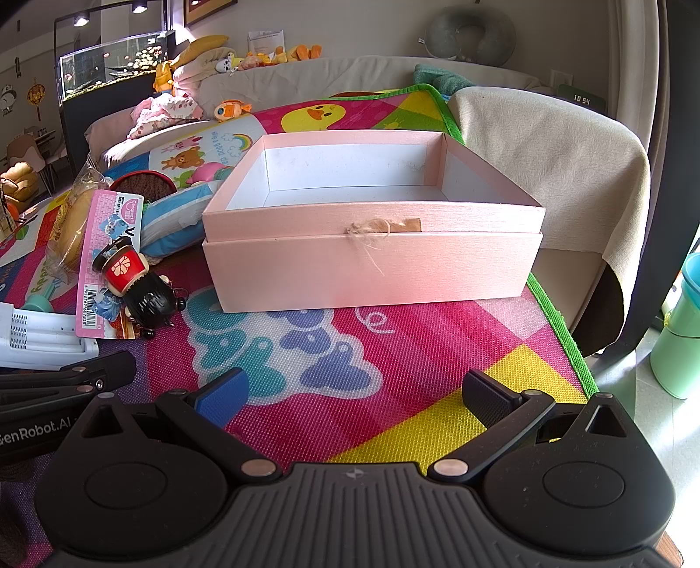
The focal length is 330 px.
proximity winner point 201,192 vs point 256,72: point 201,192
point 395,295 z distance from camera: 192 mm
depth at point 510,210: 164 mm
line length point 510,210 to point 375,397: 124 mm
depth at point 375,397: 147 mm
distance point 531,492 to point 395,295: 152 mm
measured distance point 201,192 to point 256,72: 1490 mm
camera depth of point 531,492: 44 mm
